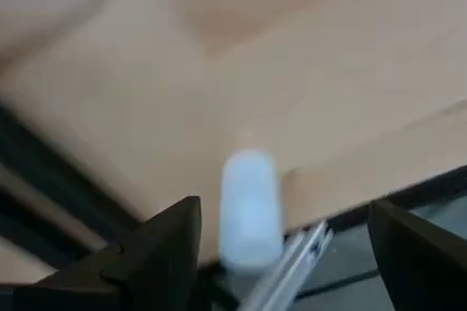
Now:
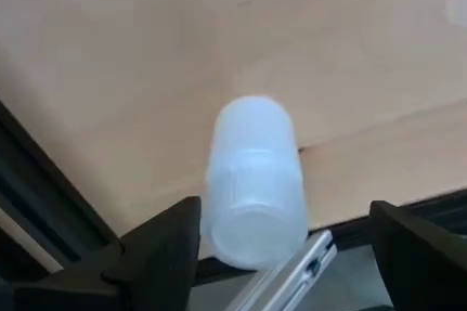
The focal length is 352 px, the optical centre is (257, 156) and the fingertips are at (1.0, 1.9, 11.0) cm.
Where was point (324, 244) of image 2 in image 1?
[322, 231]
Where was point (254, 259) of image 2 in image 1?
[254, 265]
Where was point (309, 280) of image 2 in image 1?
[313, 259]
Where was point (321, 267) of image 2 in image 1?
[321, 248]
